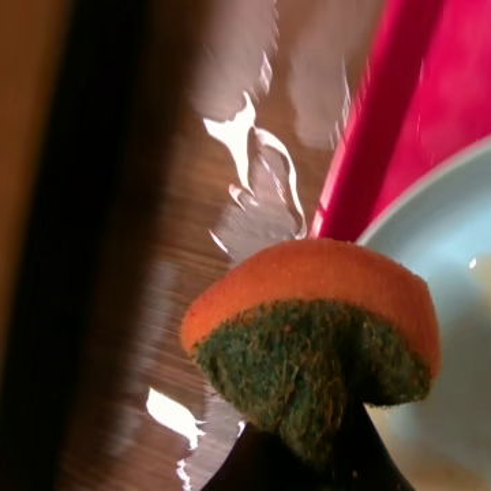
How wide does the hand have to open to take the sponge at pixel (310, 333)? roughly 0.039 m
